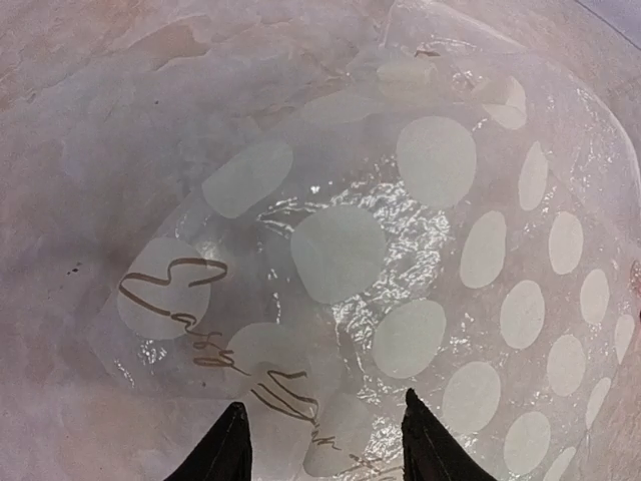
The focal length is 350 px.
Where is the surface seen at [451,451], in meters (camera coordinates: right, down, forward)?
(0.028, 0.045, 0.063)

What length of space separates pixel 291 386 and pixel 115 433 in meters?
0.09

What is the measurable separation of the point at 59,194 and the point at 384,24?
0.20 metres

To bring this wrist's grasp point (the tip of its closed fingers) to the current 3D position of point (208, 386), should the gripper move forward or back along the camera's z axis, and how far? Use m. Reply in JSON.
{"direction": "forward", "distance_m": 0.043}

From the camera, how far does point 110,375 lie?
12.7cm

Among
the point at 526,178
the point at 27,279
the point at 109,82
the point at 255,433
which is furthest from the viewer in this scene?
the point at 526,178

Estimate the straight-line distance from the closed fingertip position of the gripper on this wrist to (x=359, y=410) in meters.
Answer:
0.07

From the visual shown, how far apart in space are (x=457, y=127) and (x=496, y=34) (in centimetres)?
11.7

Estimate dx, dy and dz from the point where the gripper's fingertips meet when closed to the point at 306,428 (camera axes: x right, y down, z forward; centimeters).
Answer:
(-0.8, 3.4, 5.1)

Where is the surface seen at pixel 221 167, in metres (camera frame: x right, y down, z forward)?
(-0.045, -0.033, 0.153)

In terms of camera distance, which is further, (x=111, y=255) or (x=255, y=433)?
(x=111, y=255)

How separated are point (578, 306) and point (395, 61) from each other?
0.21 meters

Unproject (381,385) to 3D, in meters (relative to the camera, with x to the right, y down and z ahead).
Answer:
(0.028, 0.068, 0.156)

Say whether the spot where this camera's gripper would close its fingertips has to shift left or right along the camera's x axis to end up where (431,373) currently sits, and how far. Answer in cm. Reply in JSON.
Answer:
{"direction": "right", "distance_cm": 5.4}

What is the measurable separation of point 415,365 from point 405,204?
0.260ft

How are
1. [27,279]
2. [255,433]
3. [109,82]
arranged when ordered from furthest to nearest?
[109,82] > [27,279] > [255,433]

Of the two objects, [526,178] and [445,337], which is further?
[526,178]

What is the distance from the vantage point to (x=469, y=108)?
0.20 meters

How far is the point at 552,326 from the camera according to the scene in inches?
7.58

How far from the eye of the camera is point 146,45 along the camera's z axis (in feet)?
0.49

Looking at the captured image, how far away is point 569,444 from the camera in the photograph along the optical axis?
190 mm

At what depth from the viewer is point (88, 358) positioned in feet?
0.41

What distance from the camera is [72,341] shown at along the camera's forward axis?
0.12 m

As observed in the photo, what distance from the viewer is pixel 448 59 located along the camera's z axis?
7.91 inches

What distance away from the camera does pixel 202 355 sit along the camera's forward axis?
0.14m

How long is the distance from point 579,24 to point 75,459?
57.5cm

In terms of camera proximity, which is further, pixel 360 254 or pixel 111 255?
pixel 360 254
